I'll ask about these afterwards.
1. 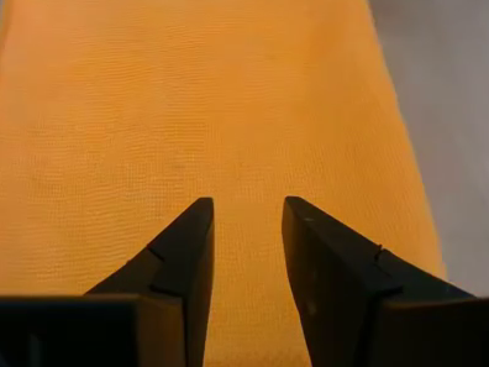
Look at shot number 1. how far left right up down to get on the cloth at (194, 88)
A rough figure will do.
Left 2 cm; up 2 cm.
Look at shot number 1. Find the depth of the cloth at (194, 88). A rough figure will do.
19 cm.
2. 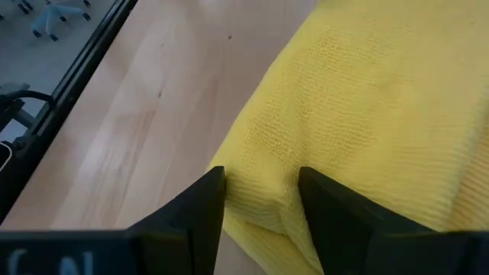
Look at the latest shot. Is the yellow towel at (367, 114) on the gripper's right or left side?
Right.
